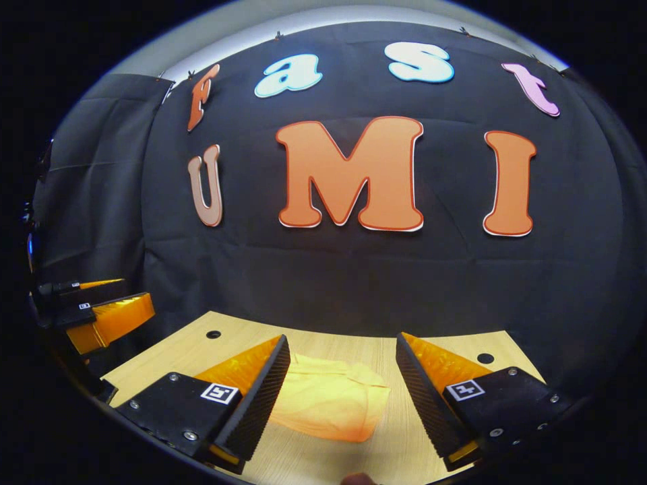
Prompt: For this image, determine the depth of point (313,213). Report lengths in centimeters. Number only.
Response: 51.6

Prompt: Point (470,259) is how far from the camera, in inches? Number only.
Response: 17.2

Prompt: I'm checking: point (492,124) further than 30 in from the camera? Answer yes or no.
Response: no

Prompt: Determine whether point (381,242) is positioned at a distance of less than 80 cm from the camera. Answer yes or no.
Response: yes

